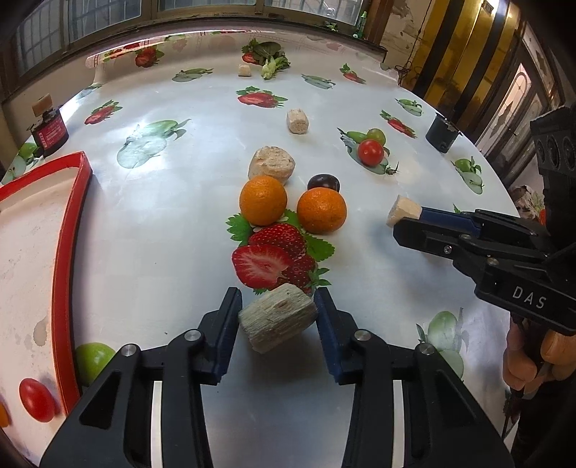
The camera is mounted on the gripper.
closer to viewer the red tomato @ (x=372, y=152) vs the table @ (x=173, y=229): the table
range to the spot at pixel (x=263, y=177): 14.9 centimeters
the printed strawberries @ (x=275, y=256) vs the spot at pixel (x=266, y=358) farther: the printed strawberries @ (x=275, y=256)
